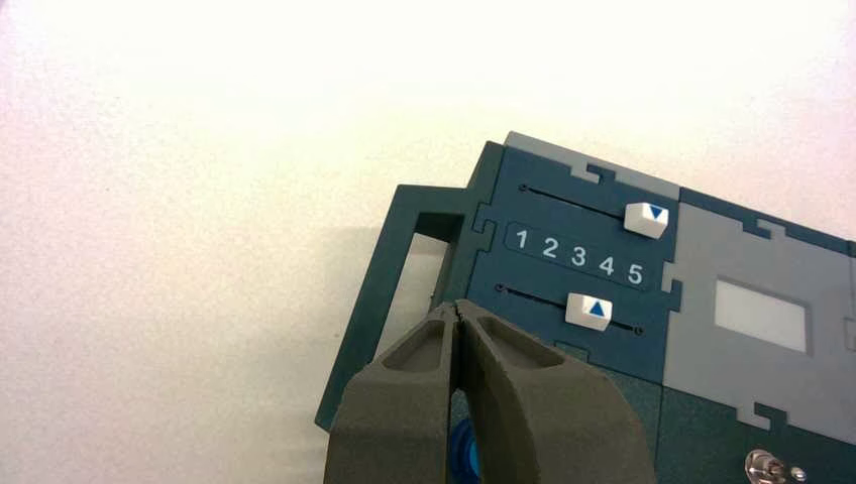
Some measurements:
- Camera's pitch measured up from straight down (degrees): 20
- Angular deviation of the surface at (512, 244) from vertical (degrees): 90
